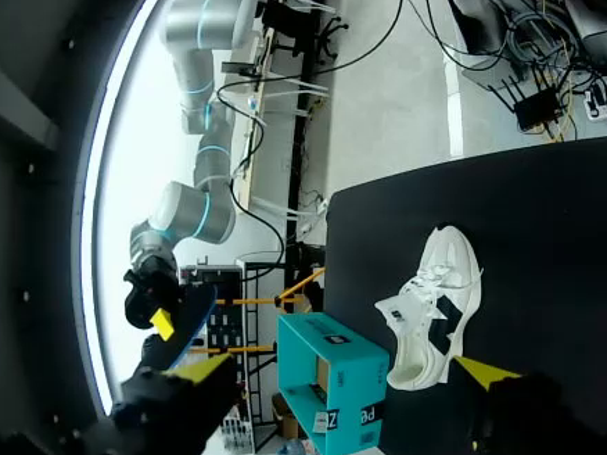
- what's the real distance the sneaker @ (x=435, y=326) to the teal shoebox @ (x=331, y=376)
[millimeters]
- 263 mm
- what's the real distance point (x=107, y=247) to point (x=298, y=203)
[millimeters]
- 2367 mm
- what's the real distance point (x=391, y=160) to point (x=434, y=271)
[millimeters]
- 1644 mm
- what's the real distance point (x=538, y=61) to point (x=236, y=100)
[millimeters]
- 3308 mm
- What depth would a depth sensor at the camera report for point (x=236, y=100) (millimeters)?
- 3370 mm
